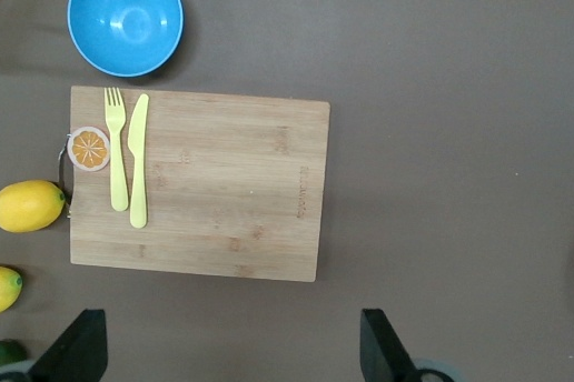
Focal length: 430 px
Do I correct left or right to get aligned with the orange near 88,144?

Left, no doubt.

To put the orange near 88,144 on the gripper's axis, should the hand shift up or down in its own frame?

Move the gripper up.

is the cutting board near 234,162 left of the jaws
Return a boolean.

true

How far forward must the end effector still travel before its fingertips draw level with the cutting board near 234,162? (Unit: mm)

It's 389 mm.

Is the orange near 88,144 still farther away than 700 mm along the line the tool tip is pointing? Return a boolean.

false

